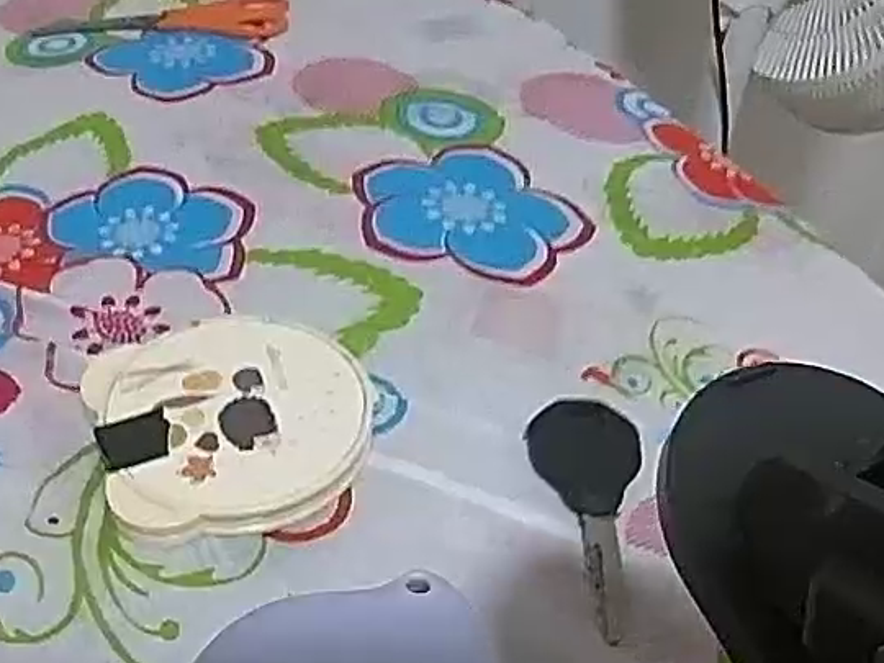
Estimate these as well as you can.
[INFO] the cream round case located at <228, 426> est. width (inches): 2.8
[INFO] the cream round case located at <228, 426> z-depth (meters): 0.261
